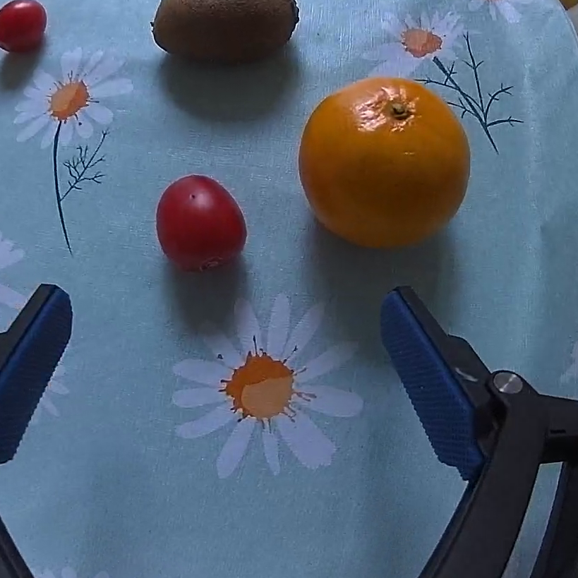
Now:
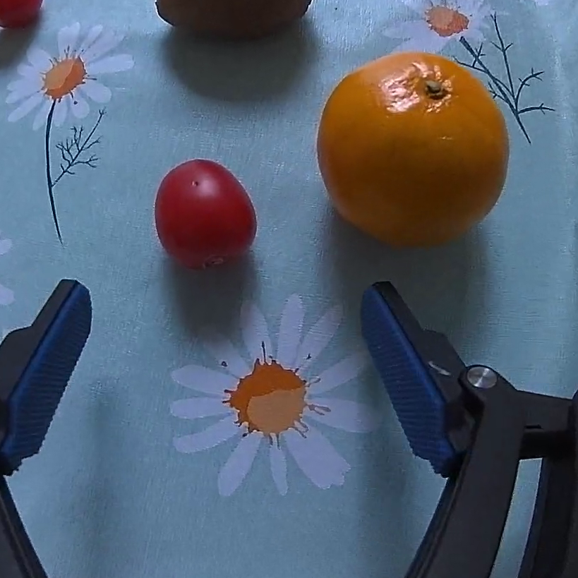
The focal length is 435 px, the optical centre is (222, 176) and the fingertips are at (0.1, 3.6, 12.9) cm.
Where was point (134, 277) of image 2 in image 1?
[137, 281]
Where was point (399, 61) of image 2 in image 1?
[370, 86]
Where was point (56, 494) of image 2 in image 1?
[66, 482]
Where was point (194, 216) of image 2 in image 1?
[191, 225]
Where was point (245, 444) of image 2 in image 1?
[241, 429]
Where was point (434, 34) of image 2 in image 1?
[409, 56]
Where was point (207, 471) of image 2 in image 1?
[207, 455]
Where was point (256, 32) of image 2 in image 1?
[245, 58]
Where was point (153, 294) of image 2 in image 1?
[155, 295]
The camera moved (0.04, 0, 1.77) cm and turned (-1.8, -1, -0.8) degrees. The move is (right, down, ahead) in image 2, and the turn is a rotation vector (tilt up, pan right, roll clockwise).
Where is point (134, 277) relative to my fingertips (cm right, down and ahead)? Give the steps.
Same point in image 1: (137, 281)
Lens distortion: small
Corrected for the turn = (137, 281) rotated by (1.8, 1, 0.8) degrees = (144, 265)
Disparity in y = 265 − 277 = -12 px
Pixels from centre = 265 − 176 = 89 px
Depth = (focal length × move down − pixels from centre × move ahead) ÷ disparity = (435 × 0 − 89 × 1.77) ÷ (-12) = (0 − 157.53) ÷ (-12) = -157.53 ÷ (-12) = 13.1 cm
Right of the camera ≈ -2.8 cm
Down from the camera ≈ 3.2 cm
Offset = (right, down, depth) − fingertips = (-2.8, 3.2, 13.1) − (0.1, 3.6, 12.9) = (-2.9, -0.4, 0.2) cm
Between the fingers? maybe
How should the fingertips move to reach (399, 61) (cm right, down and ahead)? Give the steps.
Same point in image 1: (370, 86)
Lens distortion: too large to triangulate
Estimated depth ≈ 11.3 cm
Right of the camera ≈ 5.0 cm
Down from the camera ≈ -3.3 cm
Offset = (right, down, depth) − fingertips = (5.0, -3.3, 11.3) − (0.1, 3.6, 12.9) = (4.9, -6.9, -1.6) cm
Between the fingers? no
